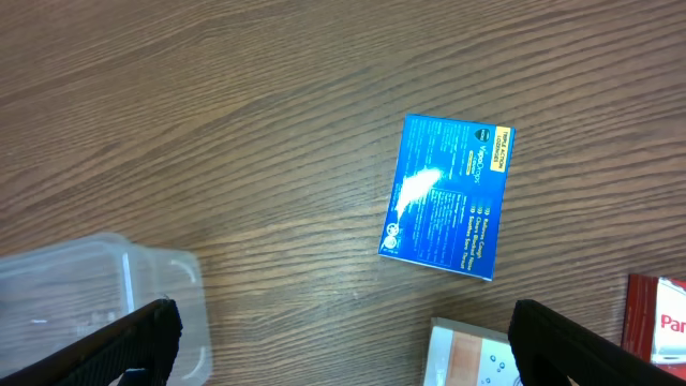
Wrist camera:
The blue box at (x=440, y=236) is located 17.8 cm from the end effector's fingertips.
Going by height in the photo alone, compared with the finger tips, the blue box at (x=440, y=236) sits higher.
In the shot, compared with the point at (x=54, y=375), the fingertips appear higher.
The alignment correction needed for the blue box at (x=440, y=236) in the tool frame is 7.3 cm right and 6.5 cm down.
